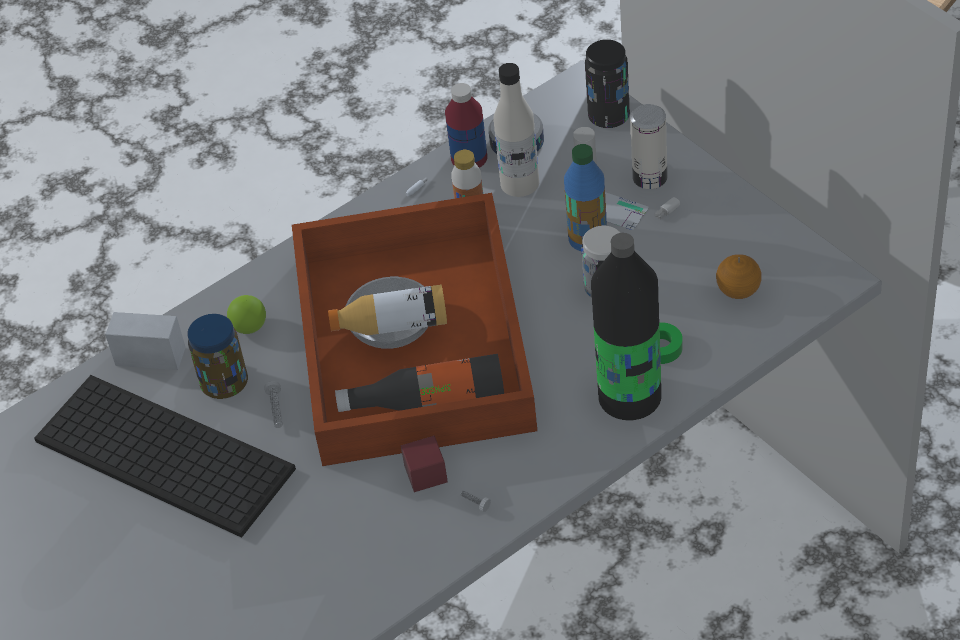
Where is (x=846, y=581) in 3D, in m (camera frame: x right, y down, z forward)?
(0.627, 0.447, 3.560)

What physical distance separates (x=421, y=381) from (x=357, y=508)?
0.652 ft

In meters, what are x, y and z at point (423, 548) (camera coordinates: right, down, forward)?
(-0.075, 0.302, 2.754)

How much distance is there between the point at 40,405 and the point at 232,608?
476 mm

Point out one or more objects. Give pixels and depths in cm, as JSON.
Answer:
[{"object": "plug", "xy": [667, 208], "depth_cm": 311.5}]

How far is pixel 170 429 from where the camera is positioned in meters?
2.906

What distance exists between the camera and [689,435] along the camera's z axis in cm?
380.0

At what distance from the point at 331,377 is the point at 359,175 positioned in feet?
4.655

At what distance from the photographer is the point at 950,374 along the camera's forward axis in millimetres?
3843

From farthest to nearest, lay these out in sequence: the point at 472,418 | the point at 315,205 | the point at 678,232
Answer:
1. the point at 315,205
2. the point at 678,232
3. the point at 472,418

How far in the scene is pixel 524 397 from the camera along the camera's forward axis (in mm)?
2815

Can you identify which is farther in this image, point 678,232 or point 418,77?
point 418,77

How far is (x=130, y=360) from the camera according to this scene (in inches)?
118.14

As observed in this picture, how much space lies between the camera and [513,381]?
9.611 feet

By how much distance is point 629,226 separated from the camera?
10.219 ft

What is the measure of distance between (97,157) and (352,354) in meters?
1.626

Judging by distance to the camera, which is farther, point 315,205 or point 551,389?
point 315,205

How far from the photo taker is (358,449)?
2.845 meters
